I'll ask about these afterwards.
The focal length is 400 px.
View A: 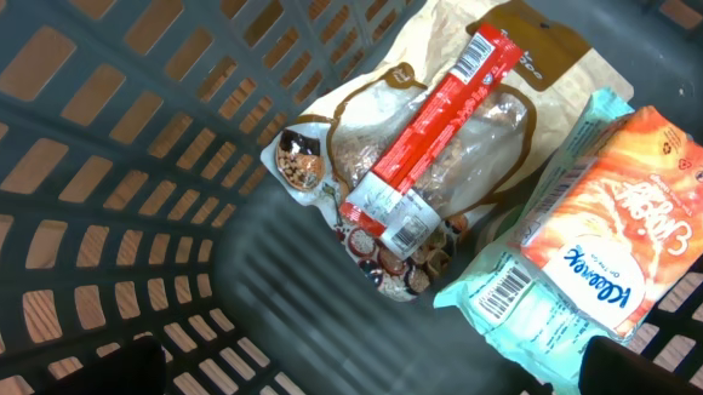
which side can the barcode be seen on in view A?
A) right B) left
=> A
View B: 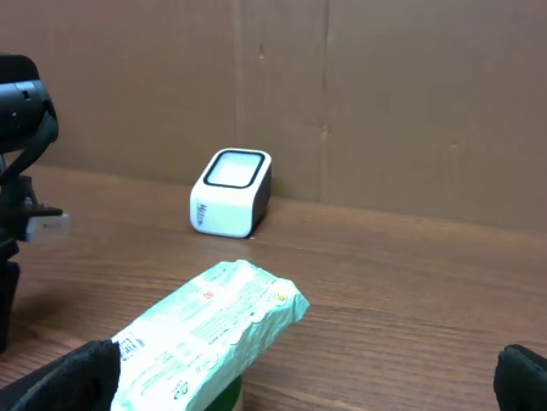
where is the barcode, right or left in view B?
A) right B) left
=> B
